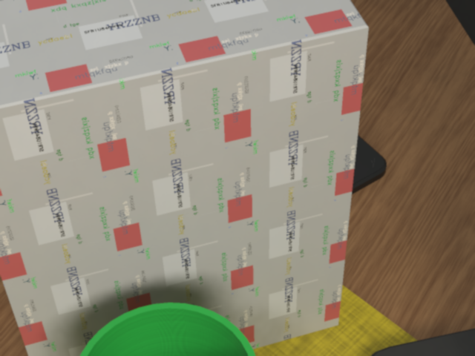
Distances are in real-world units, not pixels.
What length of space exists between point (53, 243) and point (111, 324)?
4.3 cm

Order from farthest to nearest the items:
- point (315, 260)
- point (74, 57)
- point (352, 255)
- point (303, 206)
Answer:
point (352, 255) > point (315, 260) > point (303, 206) > point (74, 57)

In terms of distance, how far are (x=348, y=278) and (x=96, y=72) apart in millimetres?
246

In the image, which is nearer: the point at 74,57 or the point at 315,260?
the point at 74,57

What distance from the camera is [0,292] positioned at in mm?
540

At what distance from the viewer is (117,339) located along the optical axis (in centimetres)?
41.1

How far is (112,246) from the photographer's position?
0.411 meters

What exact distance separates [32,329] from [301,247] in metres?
0.134

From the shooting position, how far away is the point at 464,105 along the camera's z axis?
25.14 inches

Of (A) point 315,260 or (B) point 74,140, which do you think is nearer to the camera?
(B) point 74,140

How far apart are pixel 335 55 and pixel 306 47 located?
1.5cm

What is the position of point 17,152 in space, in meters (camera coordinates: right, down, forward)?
(-0.084, -0.010, 0.355)

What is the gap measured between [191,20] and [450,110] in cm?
31.4

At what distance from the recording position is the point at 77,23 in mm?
369

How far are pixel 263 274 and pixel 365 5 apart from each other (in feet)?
1.070

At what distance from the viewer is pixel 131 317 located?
40.6cm

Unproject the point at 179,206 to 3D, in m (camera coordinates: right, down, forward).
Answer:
(-0.025, 0.012, 0.405)

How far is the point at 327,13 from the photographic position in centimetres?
37.0

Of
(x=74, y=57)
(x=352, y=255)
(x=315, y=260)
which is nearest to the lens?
(x=74, y=57)

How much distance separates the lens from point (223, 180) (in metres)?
0.402

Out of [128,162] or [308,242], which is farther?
[308,242]

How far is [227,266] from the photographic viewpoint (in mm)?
447

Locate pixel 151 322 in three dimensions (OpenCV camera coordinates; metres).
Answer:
(-0.039, 0.064, 0.414)
